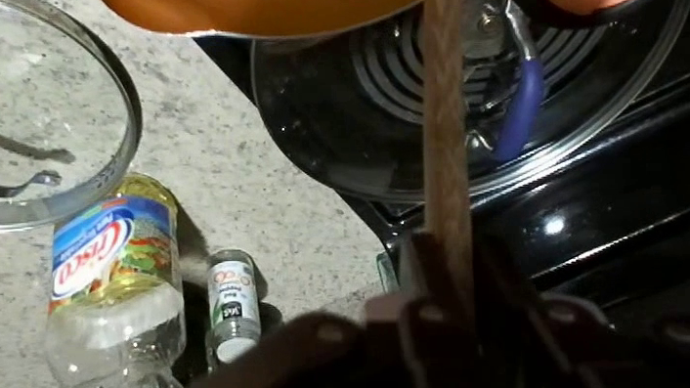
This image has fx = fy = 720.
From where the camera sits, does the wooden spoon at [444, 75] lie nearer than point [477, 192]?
yes
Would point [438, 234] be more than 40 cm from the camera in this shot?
no
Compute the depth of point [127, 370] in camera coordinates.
The distance between the lens and point [127, 370] is 50.5 cm.
